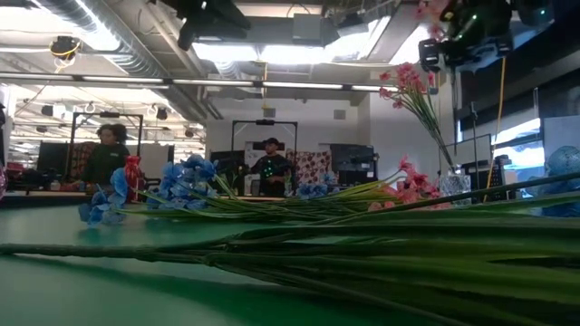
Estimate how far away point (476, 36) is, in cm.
53.7
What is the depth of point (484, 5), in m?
0.51
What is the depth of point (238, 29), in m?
0.48
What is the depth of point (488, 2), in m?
0.50
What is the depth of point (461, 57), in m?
0.60
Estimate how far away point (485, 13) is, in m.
0.50
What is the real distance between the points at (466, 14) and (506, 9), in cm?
10.6
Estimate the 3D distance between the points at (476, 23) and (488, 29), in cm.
3.2
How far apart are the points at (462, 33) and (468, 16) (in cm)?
5.2
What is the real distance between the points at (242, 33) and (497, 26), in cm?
41.8
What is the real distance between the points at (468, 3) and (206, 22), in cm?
52.3
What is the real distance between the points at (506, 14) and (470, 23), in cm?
5.3
